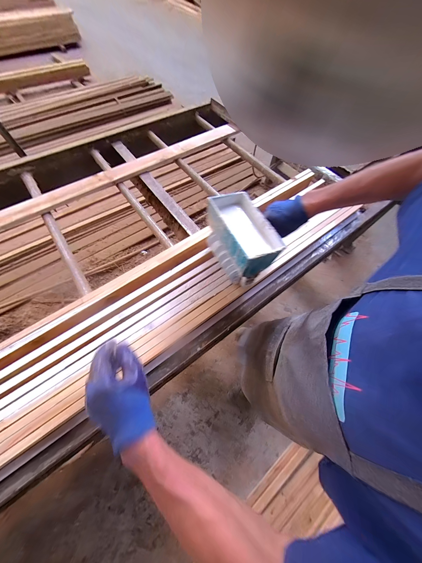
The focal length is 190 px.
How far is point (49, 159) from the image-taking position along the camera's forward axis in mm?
906

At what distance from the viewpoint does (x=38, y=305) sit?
4.779ft

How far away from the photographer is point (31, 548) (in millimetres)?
899

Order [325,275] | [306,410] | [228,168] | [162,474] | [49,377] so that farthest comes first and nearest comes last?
[228,168] > [325,275] > [49,377] > [306,410] > [162,474]

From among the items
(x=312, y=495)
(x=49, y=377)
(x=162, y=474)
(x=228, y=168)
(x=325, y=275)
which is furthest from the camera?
(x=228, y=168)

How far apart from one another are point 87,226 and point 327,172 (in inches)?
72.97

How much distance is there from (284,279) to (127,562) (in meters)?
1.51

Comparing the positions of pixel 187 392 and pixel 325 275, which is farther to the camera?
pixel 325 275

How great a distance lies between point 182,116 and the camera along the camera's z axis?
1.12 metres

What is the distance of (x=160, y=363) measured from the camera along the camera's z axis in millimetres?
460

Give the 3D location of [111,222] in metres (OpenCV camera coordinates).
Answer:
(-0.923, -0.550, 1.754)

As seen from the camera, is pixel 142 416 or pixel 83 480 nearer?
pixel 142 416

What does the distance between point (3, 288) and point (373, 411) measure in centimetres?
216.0

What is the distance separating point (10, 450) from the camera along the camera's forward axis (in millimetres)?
358

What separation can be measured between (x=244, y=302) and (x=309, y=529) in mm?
1257

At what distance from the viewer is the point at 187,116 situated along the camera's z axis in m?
1.13

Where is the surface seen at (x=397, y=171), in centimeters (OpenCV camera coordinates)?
(32.7, -19.3, 33.1)

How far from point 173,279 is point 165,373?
0.787 ft

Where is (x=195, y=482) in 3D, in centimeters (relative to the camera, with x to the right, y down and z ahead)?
(-2.1, 26.9, 25.3)

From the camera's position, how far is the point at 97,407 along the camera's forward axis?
0.871ft

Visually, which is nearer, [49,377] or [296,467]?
[49,377]

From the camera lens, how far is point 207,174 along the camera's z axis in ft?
7.20

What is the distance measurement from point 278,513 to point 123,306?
132.5cm
